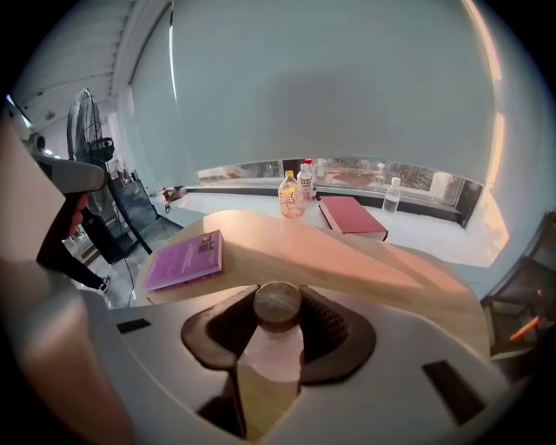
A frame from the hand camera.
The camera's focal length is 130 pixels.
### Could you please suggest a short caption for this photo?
Gripper near books and bottles

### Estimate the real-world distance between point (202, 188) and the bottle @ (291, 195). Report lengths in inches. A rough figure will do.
44 inches

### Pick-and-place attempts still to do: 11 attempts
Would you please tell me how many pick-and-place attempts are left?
There are 11 attempts left to do.

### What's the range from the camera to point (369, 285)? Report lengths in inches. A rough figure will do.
9 inches

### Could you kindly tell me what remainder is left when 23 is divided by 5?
The remainder is 3 when 23 is divided by 5.

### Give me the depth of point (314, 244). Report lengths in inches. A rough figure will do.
13 inches

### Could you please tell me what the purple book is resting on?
A wooden tabletop

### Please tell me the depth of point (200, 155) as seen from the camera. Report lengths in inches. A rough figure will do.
32 inches

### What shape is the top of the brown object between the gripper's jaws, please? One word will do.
Round

